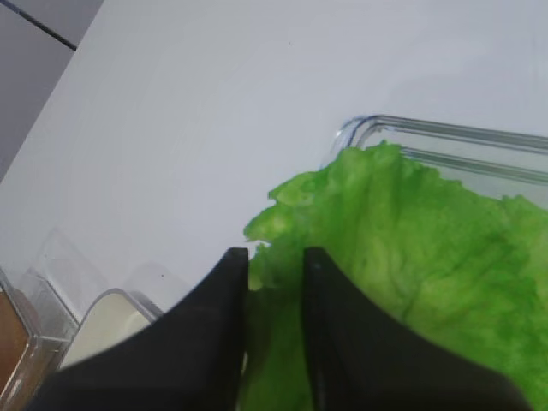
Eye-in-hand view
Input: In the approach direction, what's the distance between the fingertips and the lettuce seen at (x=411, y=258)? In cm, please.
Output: It's 2.5 cm.
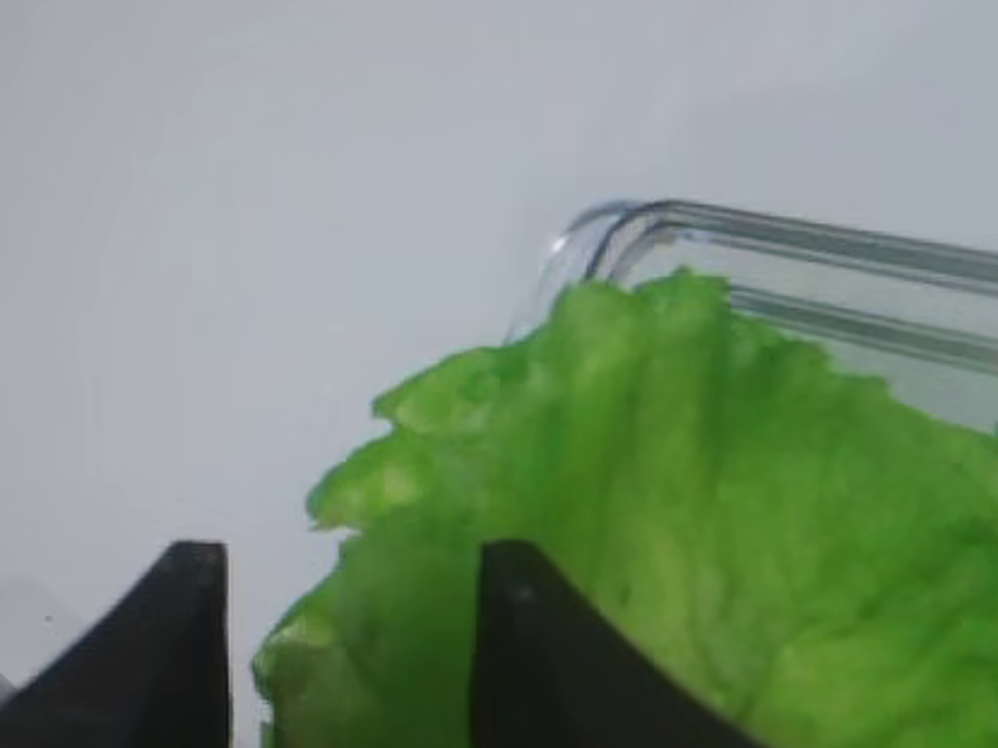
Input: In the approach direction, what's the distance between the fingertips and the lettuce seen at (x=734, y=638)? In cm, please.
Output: It's 2.7 cm.
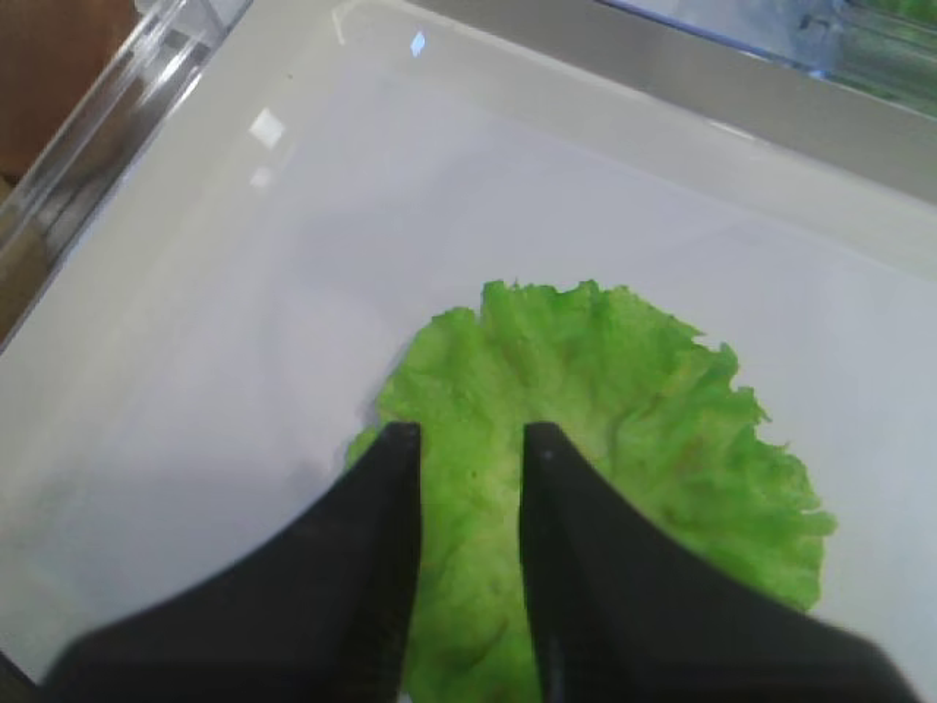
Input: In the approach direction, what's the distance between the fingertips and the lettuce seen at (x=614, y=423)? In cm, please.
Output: It's 7.5 cm.
